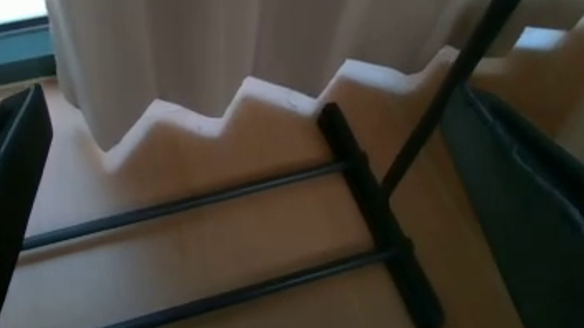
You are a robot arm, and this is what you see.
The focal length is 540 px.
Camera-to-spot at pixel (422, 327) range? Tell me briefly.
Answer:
Somewhere near 855 millimeters.
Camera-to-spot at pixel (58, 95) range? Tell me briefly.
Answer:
Somewhere near 956 millimeters.
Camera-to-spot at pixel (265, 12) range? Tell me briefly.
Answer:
Somewhere near 869 millimeters.
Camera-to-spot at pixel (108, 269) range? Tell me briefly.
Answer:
Somewhere near 815 millimeters.
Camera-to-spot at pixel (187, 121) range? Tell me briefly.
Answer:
Somewhere near 982 millimeters.
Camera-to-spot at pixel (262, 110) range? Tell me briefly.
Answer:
Somewhere near 1026 millimeters.
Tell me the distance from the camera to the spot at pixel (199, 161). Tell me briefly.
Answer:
Roughly 943 millimeters.
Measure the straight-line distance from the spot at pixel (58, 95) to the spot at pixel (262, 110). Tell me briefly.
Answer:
Looks like 382 millimeters.
